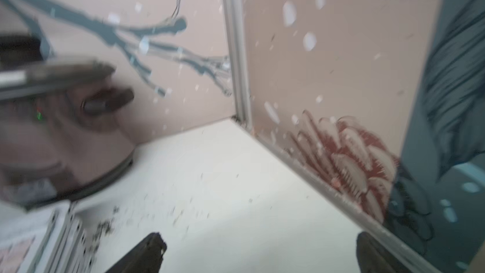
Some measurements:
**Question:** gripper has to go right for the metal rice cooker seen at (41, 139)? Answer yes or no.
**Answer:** no

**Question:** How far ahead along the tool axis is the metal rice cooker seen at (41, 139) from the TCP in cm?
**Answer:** 15.3

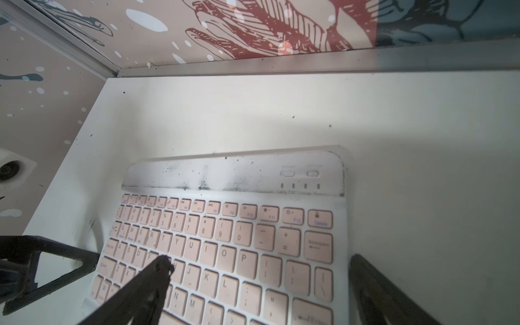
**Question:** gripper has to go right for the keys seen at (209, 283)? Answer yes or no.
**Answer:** no

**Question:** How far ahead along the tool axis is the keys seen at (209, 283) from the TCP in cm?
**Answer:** 1.4

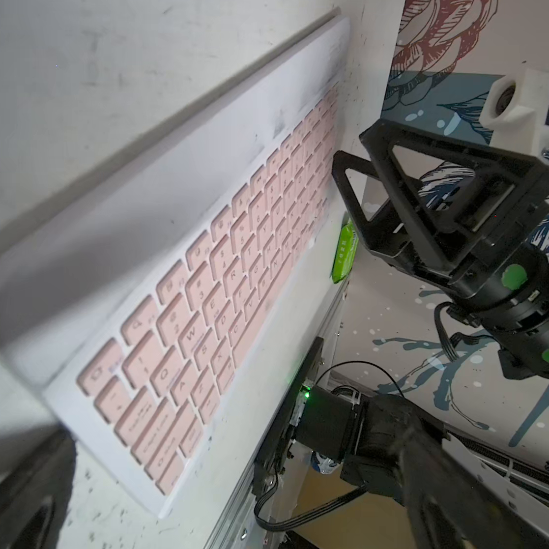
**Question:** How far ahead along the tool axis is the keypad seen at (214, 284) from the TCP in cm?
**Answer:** 6.3

